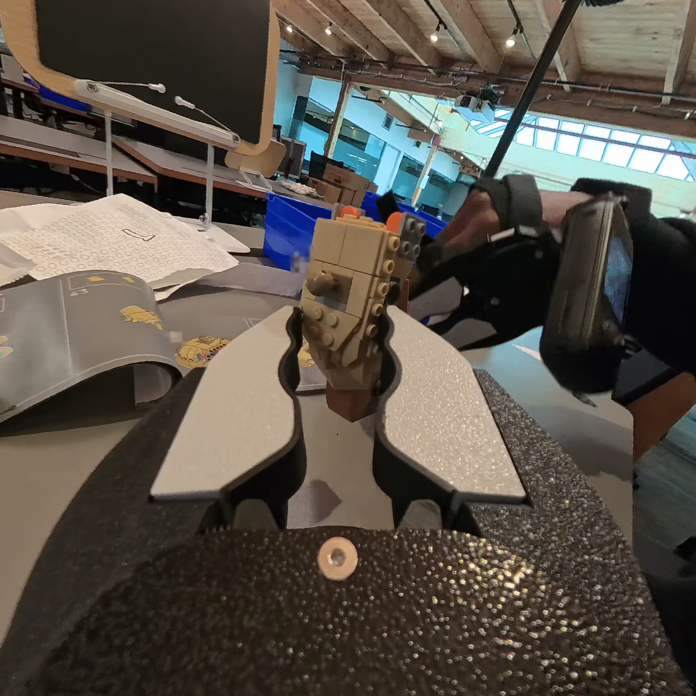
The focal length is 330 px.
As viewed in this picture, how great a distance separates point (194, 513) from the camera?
5.9cm

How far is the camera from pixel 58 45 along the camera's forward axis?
0.37 meters

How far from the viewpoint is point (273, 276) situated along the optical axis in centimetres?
42.3

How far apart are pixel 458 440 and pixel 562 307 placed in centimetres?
13.7

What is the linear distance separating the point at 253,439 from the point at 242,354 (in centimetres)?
3.3

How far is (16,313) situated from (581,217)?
369 mm

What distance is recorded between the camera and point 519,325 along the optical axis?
0.25 m

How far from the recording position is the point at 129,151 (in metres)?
1.61

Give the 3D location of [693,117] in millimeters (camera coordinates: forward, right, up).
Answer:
(4068, 4340, 2917)

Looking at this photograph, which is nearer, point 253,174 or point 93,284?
point 93,284

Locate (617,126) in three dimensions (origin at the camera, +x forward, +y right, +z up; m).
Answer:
(4.447, 3.718, 3.071)

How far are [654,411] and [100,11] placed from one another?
6.435ft

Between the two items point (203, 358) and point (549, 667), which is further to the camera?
point (203, 358)

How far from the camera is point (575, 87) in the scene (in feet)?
15.09

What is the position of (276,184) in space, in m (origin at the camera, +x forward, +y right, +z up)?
(2.378, -0.539, 1.228)

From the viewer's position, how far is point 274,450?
0.230 feet

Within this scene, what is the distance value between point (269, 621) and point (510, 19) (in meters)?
6.22

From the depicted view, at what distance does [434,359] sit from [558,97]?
680.4 centimetres

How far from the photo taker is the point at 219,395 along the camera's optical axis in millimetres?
83

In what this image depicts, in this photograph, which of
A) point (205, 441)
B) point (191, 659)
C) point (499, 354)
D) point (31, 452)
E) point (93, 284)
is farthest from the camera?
point (499, 354)

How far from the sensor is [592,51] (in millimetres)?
3973

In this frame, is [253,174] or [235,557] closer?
[235,557]

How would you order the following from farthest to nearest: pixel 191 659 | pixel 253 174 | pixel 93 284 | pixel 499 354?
pixel 253 174 → pixel 499 354 → pixel 93 284 → pixel 191 659
